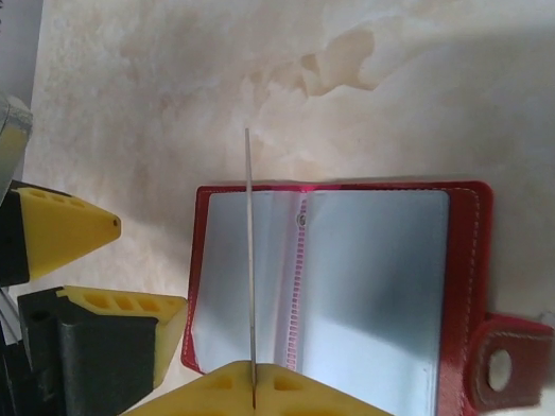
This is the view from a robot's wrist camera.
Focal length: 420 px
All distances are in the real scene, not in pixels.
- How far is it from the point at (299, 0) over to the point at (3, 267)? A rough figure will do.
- 22 centimeters
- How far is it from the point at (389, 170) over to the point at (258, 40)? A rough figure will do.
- 11 centimeters
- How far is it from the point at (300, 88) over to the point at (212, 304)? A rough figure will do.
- 12 centimeters
